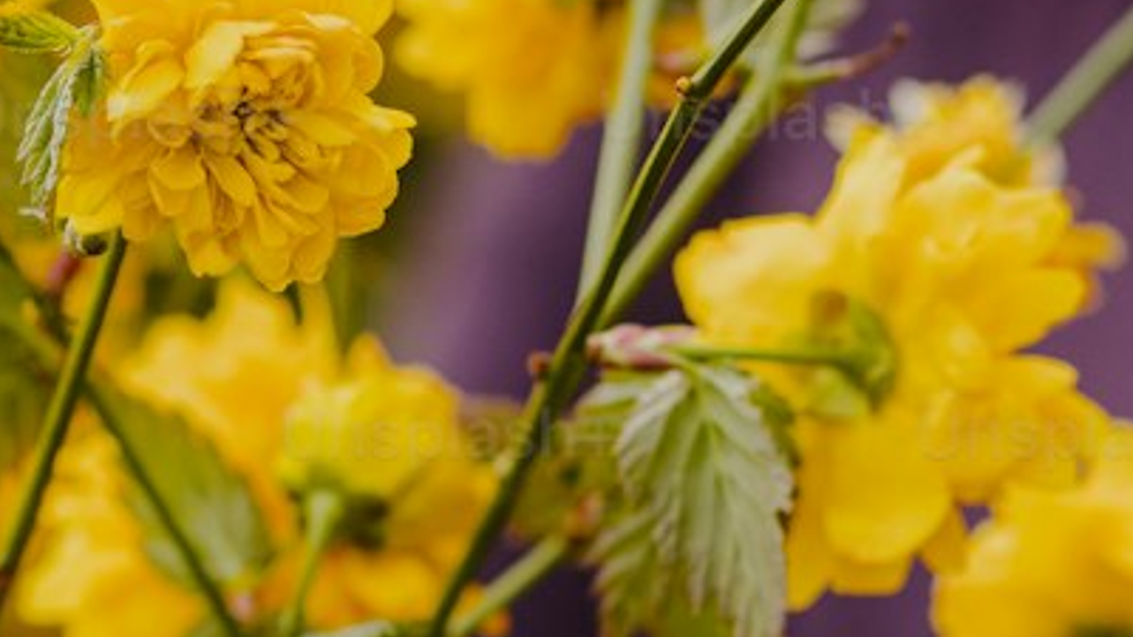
Q: How much distance separates the camera from the yellow flower seen at (x=904, y=329), in cm?
A: 43.0
Q: How much distance separates the camera from the spot at pixel (x=1004, y=15), in cm?
A: 76.5
Q: How much distance separates the camera from the spot at pixel (x=701, y=511), in cm?
A: 41.5
Q: How much distance separates the camera from the spot at pixel (x=111, y=69), in cm?
A: 37.2
Q: How much distance separates the camera from the spot at pixel (x=856, y=502), in cm?
A: 43.4
